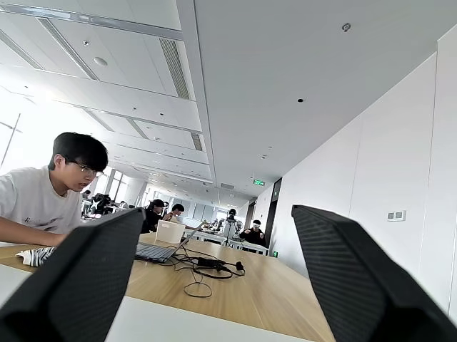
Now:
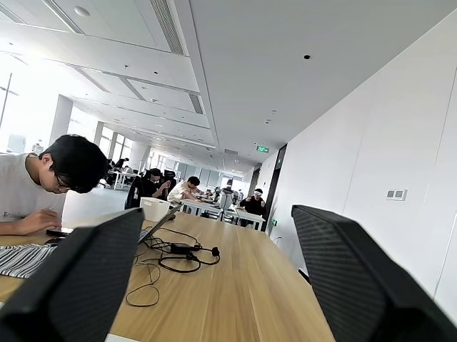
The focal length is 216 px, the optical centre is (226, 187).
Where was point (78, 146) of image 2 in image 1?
moved
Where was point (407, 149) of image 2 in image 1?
[397, 174]
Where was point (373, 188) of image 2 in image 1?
[371, 210]
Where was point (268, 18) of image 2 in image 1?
[266, 70]
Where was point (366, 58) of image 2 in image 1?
[350, 102]
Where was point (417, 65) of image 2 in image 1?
[394, 106]
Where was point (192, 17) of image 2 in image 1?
[201, 69]
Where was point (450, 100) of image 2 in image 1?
[427, 130]
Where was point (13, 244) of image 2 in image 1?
hidden
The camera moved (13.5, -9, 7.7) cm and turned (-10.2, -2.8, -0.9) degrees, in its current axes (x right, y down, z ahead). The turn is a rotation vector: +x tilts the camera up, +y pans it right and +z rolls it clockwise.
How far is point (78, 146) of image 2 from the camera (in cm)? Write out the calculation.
Same point in image 1: it moved, so can't triangulate
Depth by eye: about 72.4 cm
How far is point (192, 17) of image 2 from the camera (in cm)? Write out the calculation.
Same point in image 1: (201, 69)
Lens distortion: small
Corrected for the turn = (201, 69) rotated by (10.2, 2.8, 0.9) degrees = (212, 13)
Shift in x = 212 - 192 = 20 px
Pixels from centre = 212 - 226 = -14 px
Depth = (focal length * move right - pixels from centre * move ahead) / shift = (216 * 13.5 - (-14) * 7.7) / 20 = (2916 - (-107.8)) / 20 = 3023.8 / 20 = 151.2 cm
